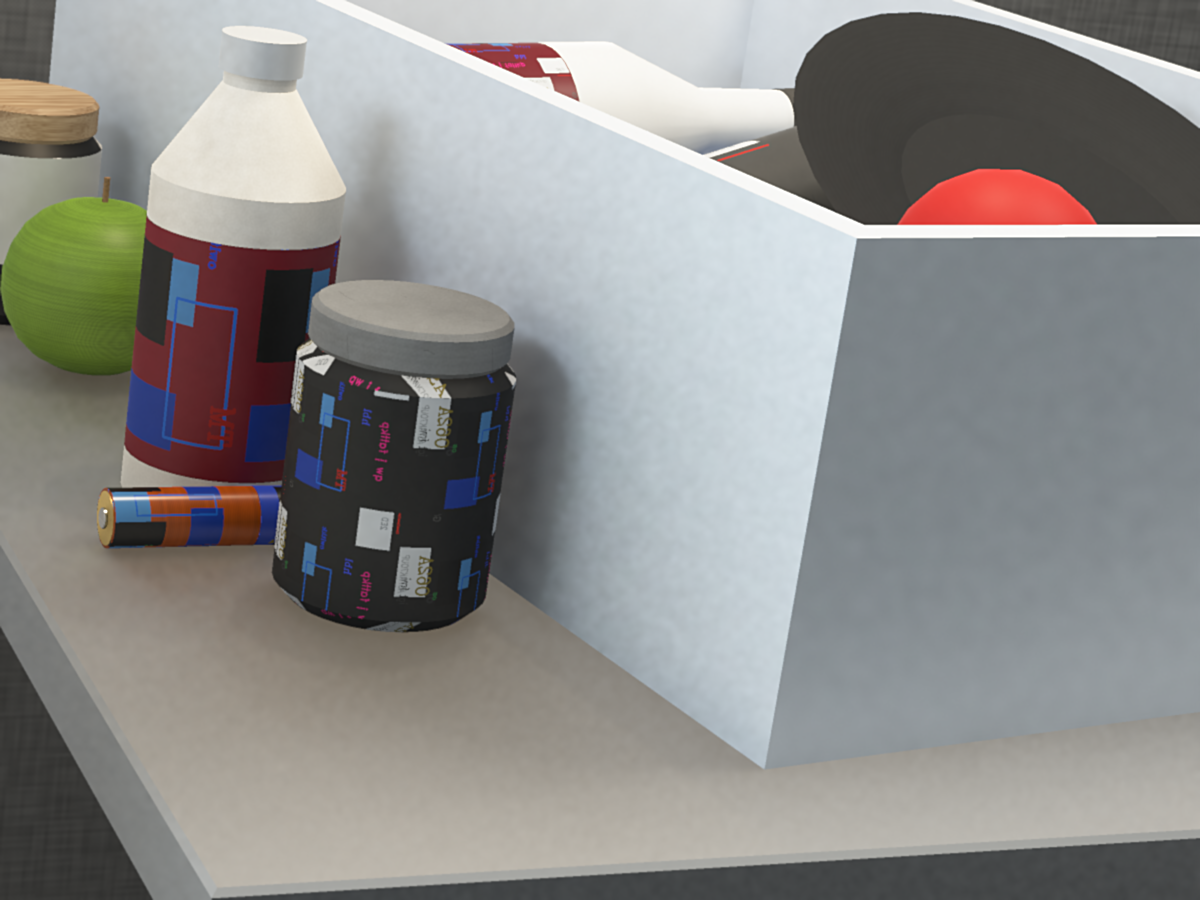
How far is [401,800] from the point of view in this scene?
824mm

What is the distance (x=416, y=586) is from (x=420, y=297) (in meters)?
0.098

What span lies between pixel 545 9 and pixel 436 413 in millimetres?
566

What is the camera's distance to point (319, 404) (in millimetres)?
929

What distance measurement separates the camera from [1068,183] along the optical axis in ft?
3.776

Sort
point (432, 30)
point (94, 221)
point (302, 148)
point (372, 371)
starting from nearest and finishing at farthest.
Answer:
point (372, 371), point (302, 148), point (94, 221), point (432, 30)

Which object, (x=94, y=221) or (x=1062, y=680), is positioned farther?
(x=94, y=221)

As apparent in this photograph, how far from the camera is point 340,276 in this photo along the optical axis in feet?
3.608

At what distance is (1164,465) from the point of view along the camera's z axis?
936mm

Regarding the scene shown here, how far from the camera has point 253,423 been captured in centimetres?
101.9

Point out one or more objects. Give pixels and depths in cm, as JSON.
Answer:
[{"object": "bottle", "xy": [231, 274], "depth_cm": 100.0}, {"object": "battery", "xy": [188, 516], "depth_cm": 98.6}]

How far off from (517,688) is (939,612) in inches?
5.39

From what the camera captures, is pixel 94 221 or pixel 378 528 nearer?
pixel 378 528

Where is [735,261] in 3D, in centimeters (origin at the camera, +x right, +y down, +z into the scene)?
(4.2, -5.8, 88.4)

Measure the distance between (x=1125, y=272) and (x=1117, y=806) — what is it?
168 millimetres

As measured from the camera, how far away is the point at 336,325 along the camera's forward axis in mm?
923

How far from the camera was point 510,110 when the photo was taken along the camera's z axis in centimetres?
99.0

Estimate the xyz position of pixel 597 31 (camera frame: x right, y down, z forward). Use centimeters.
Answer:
(-0.1, -21.5, 146.7)
